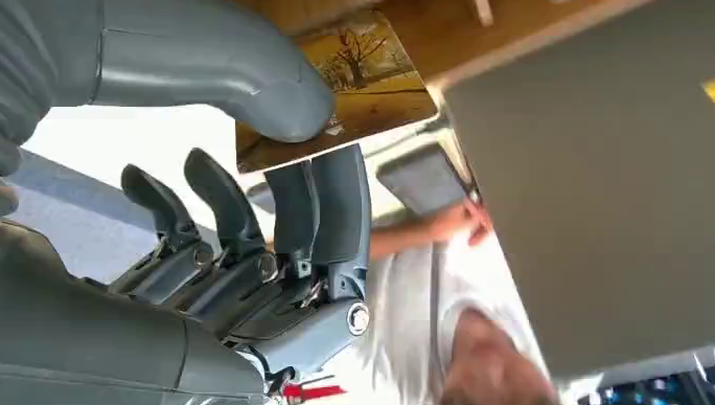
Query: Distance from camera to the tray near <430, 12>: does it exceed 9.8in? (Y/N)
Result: N.
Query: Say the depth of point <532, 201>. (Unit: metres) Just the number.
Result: 0.290
